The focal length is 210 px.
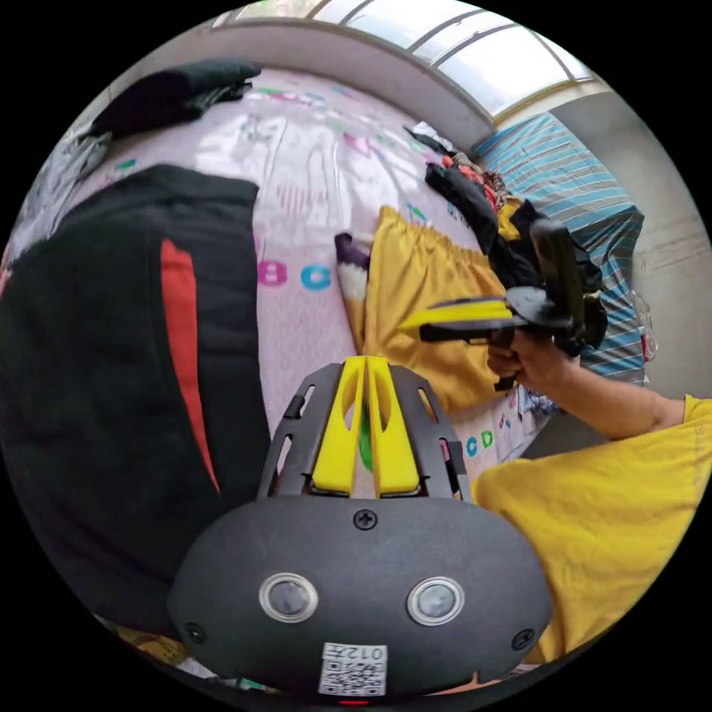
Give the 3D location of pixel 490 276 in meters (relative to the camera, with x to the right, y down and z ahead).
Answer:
(0.537, -0.354, 0.707)

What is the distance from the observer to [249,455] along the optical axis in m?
0.254

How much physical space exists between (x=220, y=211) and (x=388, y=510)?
454mm

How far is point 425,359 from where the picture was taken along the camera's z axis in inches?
16.37

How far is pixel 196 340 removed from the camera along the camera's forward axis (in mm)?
205

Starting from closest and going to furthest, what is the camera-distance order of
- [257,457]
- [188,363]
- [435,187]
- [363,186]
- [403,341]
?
[188,363] → [257,457] → [403,341] → [363,186] → [435,187]

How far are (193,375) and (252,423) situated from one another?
111mm

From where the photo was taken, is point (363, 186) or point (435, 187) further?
point (435, 187)

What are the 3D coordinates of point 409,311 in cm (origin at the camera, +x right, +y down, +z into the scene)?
(10.2, -10.6, 40.9)

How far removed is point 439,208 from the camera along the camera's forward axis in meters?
0.764

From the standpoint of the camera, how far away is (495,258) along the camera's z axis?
949 millimetres

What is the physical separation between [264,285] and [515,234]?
1.444m

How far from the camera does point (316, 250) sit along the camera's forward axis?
1.309 feet

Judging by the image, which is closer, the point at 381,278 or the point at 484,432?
the point at 381,278

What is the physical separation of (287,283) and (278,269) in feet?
0.117

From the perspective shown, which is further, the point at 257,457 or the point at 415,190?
the point at 415,190

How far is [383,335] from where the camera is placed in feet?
1.249

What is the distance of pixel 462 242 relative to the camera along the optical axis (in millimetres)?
793

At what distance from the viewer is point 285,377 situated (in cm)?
33.7

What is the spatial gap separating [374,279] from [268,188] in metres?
0.356

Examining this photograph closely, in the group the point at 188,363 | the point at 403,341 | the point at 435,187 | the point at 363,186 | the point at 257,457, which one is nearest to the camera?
the point at 188,363

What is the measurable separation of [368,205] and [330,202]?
134mm

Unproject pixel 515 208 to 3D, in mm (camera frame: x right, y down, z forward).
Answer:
(1032, -1018, 896)
